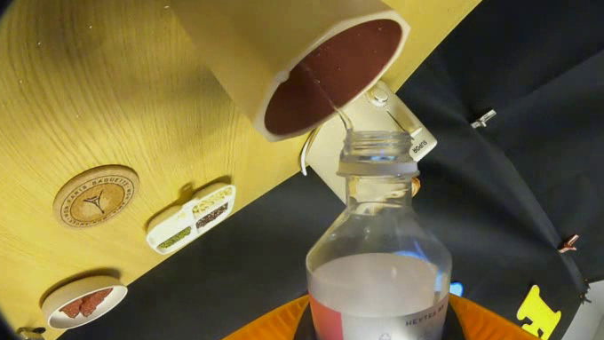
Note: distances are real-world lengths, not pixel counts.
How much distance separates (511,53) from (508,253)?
2.896 ft

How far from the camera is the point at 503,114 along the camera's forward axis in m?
0.943

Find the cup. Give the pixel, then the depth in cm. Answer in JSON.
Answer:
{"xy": [293, 35], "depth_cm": 8.3}

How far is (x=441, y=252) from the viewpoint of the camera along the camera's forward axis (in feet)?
0.320

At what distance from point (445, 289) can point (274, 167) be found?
475 millimetres

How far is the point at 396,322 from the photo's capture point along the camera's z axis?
0.087 m

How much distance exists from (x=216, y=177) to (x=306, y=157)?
24.0 cm

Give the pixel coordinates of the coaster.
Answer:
(95,196)

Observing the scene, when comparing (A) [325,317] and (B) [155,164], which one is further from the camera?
(B) [155,164]

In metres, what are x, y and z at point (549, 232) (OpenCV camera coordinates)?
(1.120, 0.343, 0.962)

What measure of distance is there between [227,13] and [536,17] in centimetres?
107.4

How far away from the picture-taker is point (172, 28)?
0.472 feet

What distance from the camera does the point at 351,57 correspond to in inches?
5.71

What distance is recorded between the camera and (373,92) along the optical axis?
1.442 ft

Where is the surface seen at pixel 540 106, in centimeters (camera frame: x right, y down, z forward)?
(87.0, -29.4, 79.8)

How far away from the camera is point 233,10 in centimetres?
9.4

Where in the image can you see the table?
(75, 66)

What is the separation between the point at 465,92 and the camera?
1016 millimetres

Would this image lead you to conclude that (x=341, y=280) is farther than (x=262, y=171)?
No

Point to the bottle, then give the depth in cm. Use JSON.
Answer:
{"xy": [379, 305], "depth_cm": 8.8}
